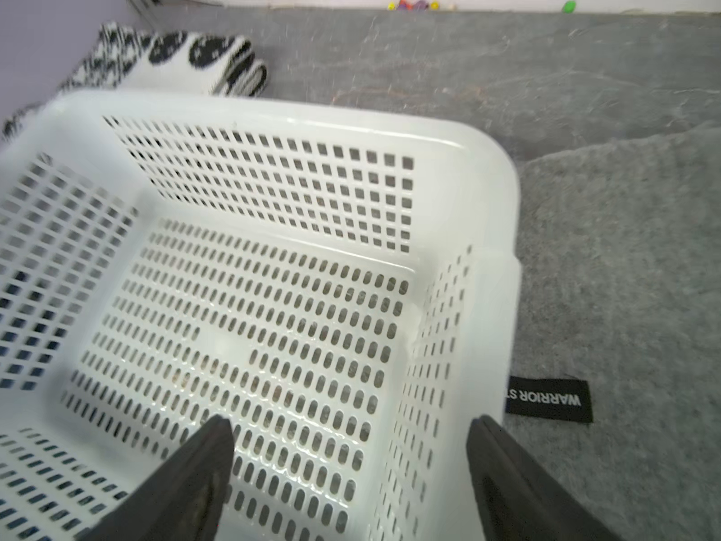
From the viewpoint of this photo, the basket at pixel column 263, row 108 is 0.174m away.
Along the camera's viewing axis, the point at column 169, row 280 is 0.257m out.
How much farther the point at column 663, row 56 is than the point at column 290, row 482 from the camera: 0.074m.
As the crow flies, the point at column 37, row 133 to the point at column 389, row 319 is 0.283m.
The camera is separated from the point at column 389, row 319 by 0.215m.
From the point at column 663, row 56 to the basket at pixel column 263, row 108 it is 0.327m.
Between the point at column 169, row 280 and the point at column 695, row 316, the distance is 0.364m.
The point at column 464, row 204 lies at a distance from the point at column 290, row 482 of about 0.186m.
